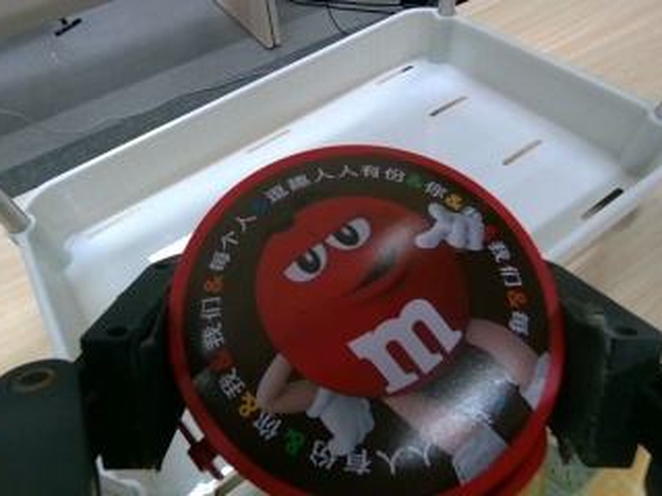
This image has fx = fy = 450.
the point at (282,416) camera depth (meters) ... 0.069
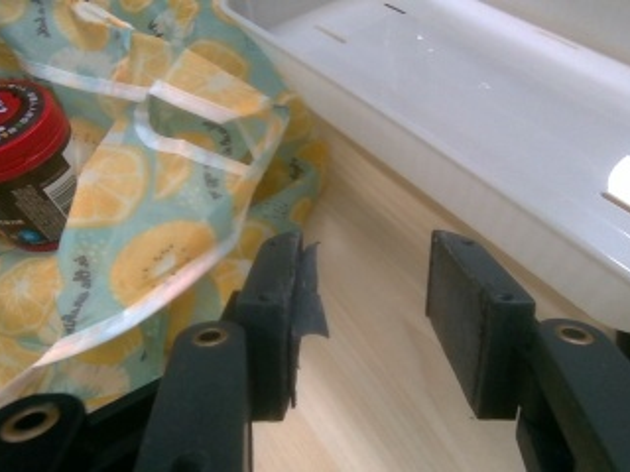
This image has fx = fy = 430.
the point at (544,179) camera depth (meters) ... 0.230
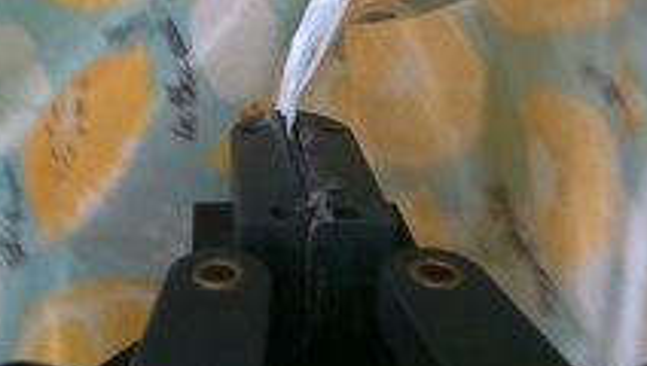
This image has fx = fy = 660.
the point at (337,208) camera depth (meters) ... 0.084
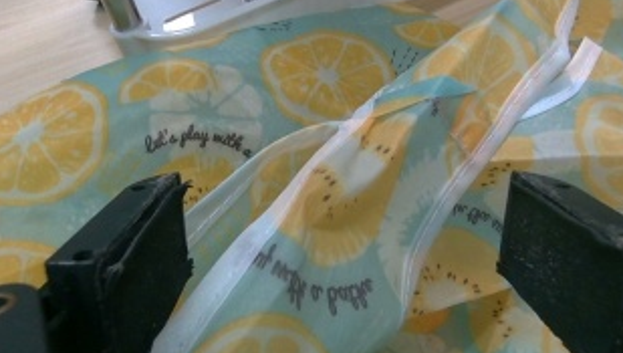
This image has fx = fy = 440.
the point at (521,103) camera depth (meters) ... 0.143
